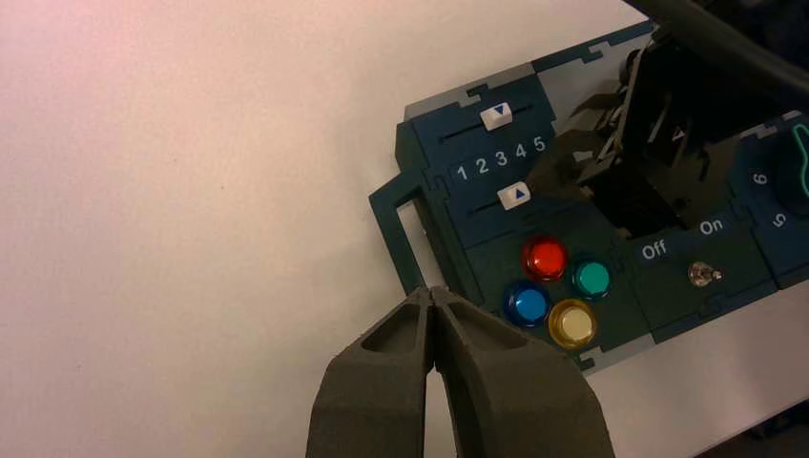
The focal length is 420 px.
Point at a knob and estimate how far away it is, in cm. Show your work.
Pixel: (513, 196)
Edges: (500, 202), (528, 189)
Span in the image = sqrt((528 - 500)**2 + (202 - 189)**2) = 31 px
Real span ~ 2.1 cm
Distance from the camera = focal length * real span / span in the image = 420 * 2.1 / 31 = 28.5 cm
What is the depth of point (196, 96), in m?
0.38
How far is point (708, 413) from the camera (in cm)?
36.4
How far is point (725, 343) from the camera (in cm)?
37.2
